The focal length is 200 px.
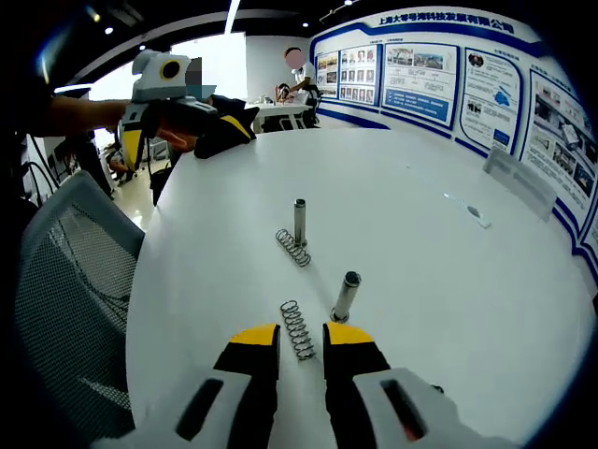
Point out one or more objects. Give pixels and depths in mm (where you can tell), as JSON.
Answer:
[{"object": "mesh chair", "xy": [64, 280]}, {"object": "spring", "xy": [299, 326], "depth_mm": 151}]

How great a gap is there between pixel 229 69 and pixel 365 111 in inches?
116.23

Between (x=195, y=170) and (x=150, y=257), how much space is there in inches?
11.78

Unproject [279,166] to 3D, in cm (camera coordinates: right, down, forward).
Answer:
(-5.0, -14.6, 41.9)

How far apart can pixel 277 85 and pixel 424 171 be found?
4.39m

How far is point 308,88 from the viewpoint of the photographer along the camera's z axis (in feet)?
6.84

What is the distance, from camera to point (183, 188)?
14.01 inches

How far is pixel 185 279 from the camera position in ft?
0.61

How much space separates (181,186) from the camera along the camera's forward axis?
364 mm

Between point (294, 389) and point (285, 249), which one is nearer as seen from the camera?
point (294, 389)

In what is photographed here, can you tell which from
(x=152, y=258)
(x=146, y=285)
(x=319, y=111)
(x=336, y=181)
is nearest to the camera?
(x=146, y=285)

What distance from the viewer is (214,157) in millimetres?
499

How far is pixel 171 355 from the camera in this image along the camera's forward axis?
4.69 inches

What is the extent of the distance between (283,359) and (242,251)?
0.13 meters

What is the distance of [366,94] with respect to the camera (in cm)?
241.7

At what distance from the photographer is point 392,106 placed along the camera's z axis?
2.08 m

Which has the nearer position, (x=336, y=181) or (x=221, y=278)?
(x=221, y=278)

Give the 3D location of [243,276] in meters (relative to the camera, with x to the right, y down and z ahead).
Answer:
(-0.061, 0.046, 0.194)
